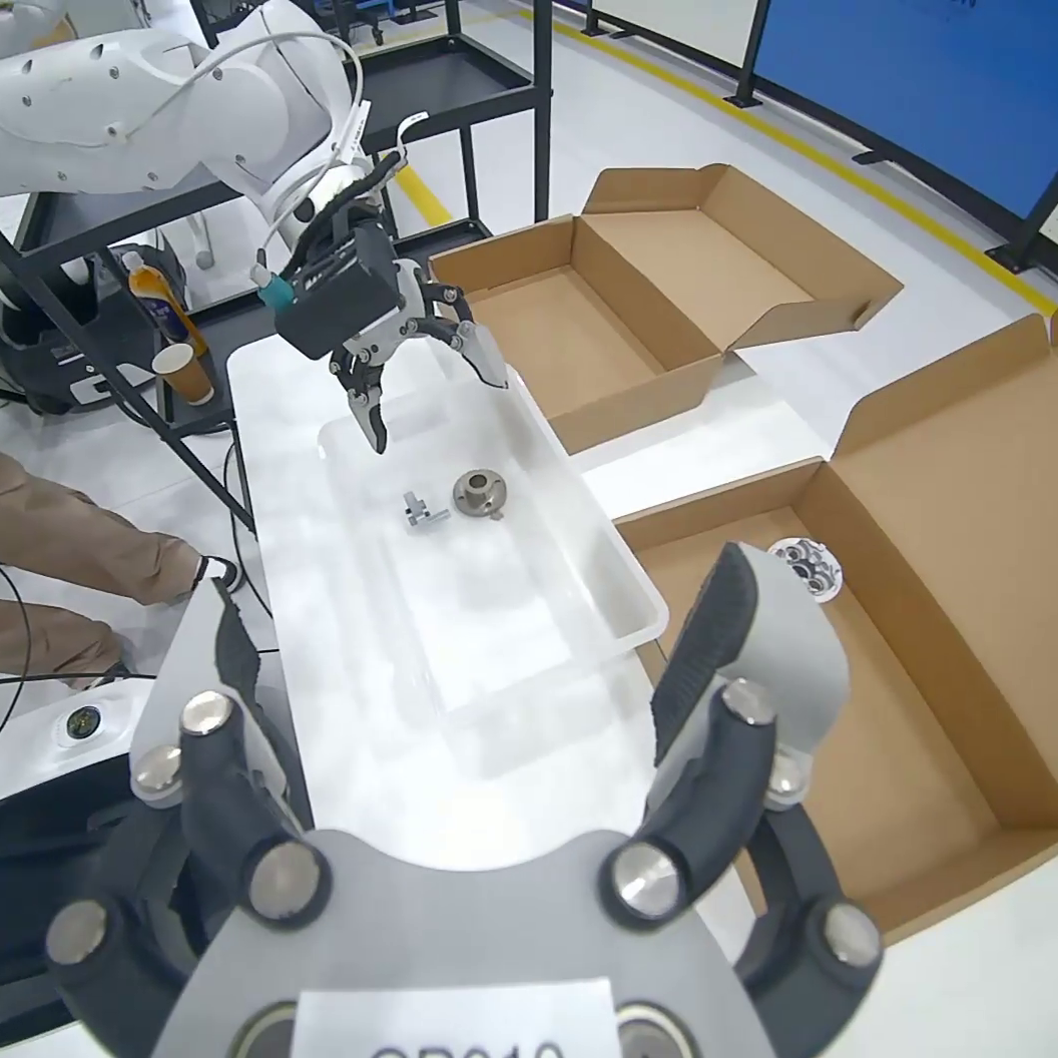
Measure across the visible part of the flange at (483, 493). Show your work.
Physical span ≈ 5.5 cm
Edge pixels: (452, 493), (506, 493)
Apparent span = 506 - 452 = 54 px
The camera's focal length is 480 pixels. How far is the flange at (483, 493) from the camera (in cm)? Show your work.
Distance = focal length × physical span / apparent span = 480 × 5.5 / 54 = 48.9 cm
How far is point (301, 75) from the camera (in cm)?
28.0
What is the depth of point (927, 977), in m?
0.285
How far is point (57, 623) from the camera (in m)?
0.921
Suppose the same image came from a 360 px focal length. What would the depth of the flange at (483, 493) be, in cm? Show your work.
Distance = focal length × physical span / apparent span = 360 × 5.5 / 54 = 36.7 cm
